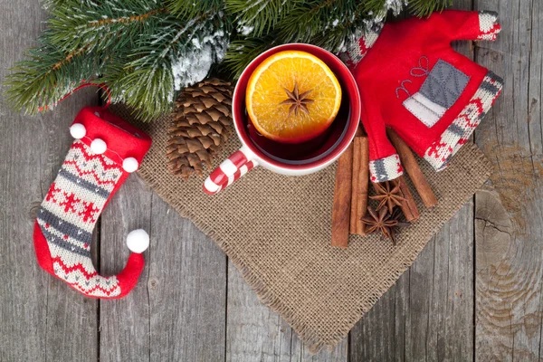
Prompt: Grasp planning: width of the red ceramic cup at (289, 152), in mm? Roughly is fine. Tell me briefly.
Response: About 79 mm.

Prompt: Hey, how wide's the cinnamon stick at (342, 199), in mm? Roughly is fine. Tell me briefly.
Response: Somewhere near 12 mm.

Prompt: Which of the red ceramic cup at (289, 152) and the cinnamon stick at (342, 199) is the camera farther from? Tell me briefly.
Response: The cinnamon stick sits farther back.

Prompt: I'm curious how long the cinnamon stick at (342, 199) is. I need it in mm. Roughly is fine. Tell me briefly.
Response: Best guess, 78 mm.

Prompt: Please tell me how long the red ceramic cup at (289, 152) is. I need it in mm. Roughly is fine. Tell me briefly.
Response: Roughly 118 mm.

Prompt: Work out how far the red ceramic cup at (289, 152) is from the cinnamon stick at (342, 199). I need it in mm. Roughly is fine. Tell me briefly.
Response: 97 mm or so.

